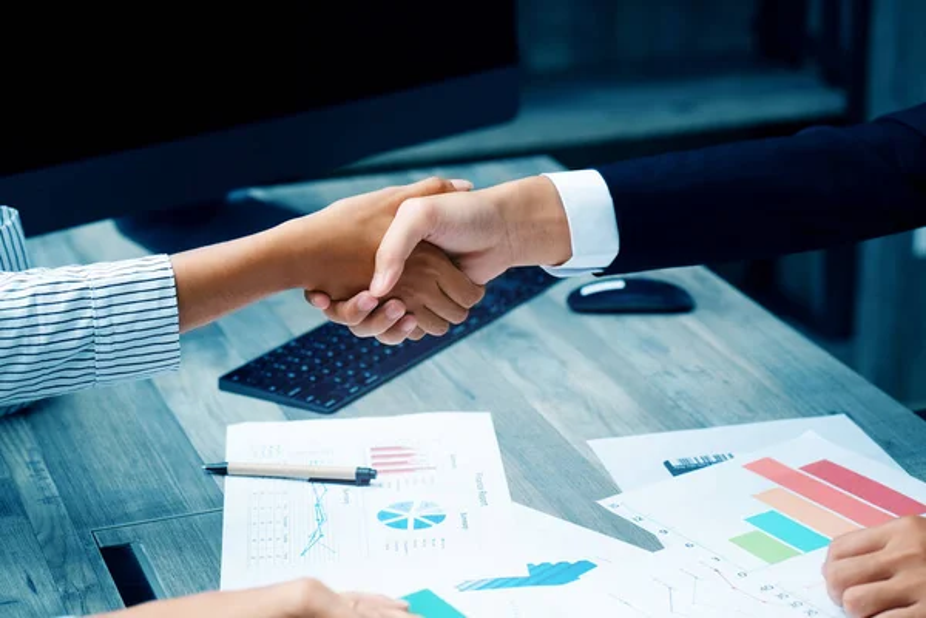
Question: Is it the white pen or the computer mouse at (630, 297) that's farther from the camera? Tell me briefly.
Answer: The computer mouse, it's more distant.

Question: Tell me the distance from the viewpoint to the black keyboard. Measure in meters. Tell me briefly.
Answer: Approximately 1.67 m.

Question: For the log: distance between the black keyboard at (364, 360) and the white pen at (295, 471)? Measure in meters. Tell me briefly.
Answer: Best guess: 0.21 m.

Question: For my lab report, what is the width of the white pen? Measure in meters. Tell me briefly.
Answer: Best guess: 0.01 m.

Question: How far does the white pen extend at its longest? Measure in meters. Tell me briefly.
Answer: 0.13 m end to end.

Question: From the image, estimate how long the computer mouse at (630, 297) really is. Measure in meters. Tell me briefly.
Answer: Approximately 0.11 m.

